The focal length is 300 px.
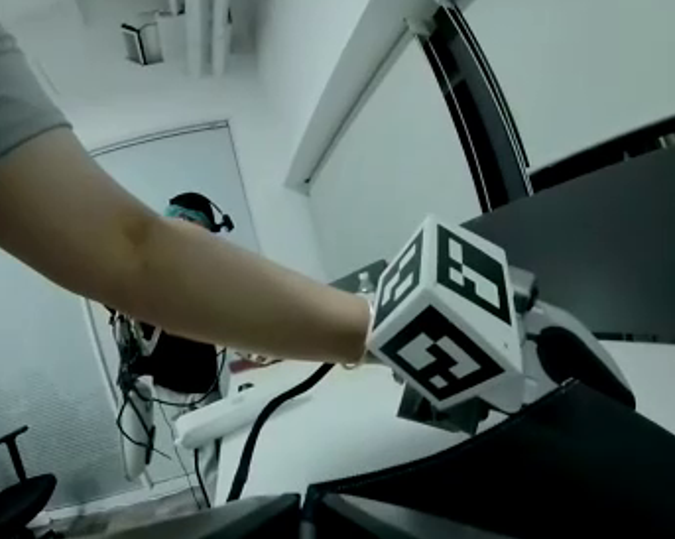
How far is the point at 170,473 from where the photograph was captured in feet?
4.568

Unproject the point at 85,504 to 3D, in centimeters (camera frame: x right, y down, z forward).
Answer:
(-166.5, 142.7, 112.3)

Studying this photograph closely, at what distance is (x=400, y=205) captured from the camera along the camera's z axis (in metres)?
1.188

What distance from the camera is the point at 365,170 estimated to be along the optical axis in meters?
1.366

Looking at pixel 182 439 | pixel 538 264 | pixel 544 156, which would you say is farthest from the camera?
pixel 544 156

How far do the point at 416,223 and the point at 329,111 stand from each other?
681 millimetres

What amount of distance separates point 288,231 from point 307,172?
0.394 metres

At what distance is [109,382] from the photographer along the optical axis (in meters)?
1.371

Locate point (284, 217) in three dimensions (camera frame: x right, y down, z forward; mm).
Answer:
(-347, -353, 1998)

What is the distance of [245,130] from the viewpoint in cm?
203.3

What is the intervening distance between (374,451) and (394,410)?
100 mm

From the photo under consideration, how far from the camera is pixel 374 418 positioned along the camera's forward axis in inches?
13.75

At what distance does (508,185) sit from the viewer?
0.783 m

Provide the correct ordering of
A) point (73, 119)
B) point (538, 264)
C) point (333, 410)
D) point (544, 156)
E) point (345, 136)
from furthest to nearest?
1. point (73, 119)
2. point (345, 136)
3. point (544, 156)
4. point (538, 264)
5. point (333, 410)

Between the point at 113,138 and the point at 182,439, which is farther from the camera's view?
the point at 113,138

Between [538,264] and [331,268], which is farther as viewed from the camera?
[331,268]

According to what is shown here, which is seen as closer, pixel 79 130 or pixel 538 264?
pixel 538 264

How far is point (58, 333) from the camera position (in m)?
1.329

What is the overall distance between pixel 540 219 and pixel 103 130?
248.6 cm

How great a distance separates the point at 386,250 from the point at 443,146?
0.514 metres

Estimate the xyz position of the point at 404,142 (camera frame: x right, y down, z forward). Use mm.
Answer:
(242, -466, 1093)

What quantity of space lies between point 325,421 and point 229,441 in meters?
0.145

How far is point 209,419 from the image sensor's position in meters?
0.357
